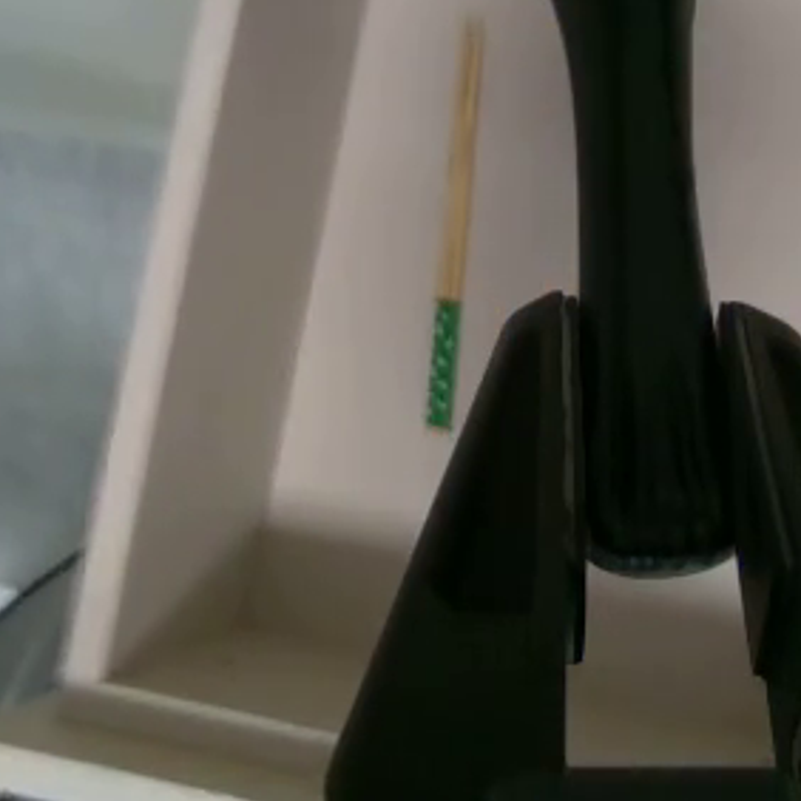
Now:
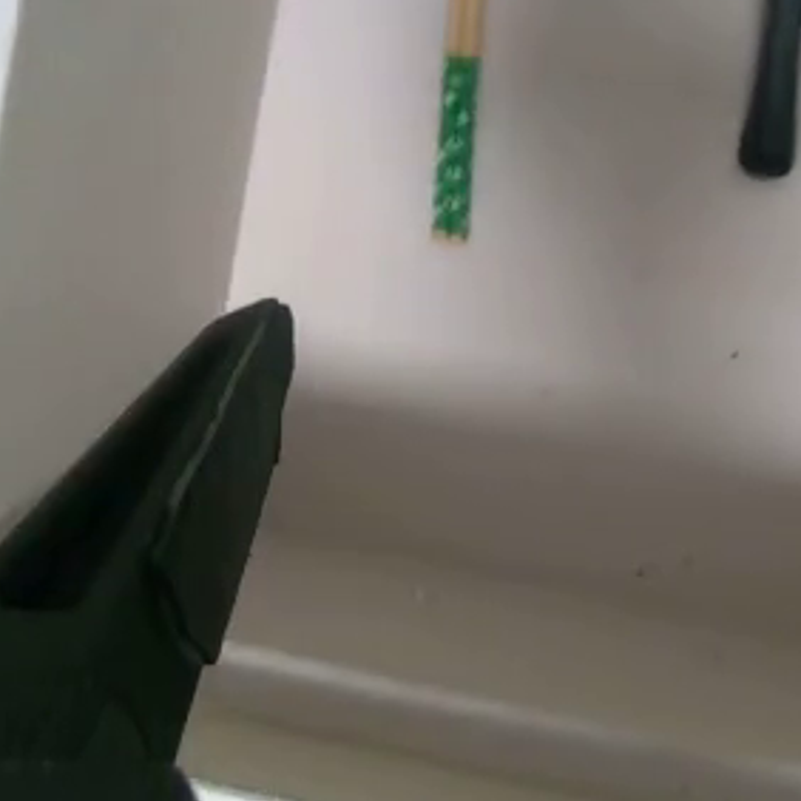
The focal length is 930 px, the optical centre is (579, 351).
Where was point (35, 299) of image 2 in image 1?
[167, 494]
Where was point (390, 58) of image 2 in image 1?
[398, 300]
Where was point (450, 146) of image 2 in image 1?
[439, 363]
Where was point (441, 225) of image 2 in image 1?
[433, 421]
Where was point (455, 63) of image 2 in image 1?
[444, 304]
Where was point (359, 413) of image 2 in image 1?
[370, 554]
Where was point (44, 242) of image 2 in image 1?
[175, 457]
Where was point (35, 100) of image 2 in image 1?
[177, 371]
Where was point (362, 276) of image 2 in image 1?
[374, 455]
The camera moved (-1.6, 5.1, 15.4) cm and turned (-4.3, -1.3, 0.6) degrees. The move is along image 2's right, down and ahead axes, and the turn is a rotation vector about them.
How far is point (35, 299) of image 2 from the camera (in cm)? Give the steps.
Same point in image 1: (167, 494)
Lens distortion: small
Without the rotation = (167, 494) rotated by (4.3, 1.3, -0.6) degrees = (197, 426)
Disparity in x = 197 - 35 = 162 px
Pixels from centre = 197 - 579 = -382 px
Depth = (focal length * move right - pixels from centre * move ahead) / disparity = (930 * (-1.6) - (-382) * 15.4) / 162 = (-1488 - (-5882.8)) / 162 = 4394.8 / 162 = 27.1 cm
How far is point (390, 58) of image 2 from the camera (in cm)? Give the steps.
Same point in image 1: (398, 300)
Lens distortion: small
Without the rotation = (398, 300) rotated by (4.3, 1.3, -0.6) degrees = (418, 232)
Disparity in y = 232 - 58 = 174 px
Pixels from centre = 232 - 351 = -119 px
Depth = (focal length * move down - pixels from centre * move ahead) / disparity = (930 * 5.1 - (-119) * 15.4) / 174 = (4743 - (-1832.6)) / 174 = 6575.6 / 174 = 37.8 cm
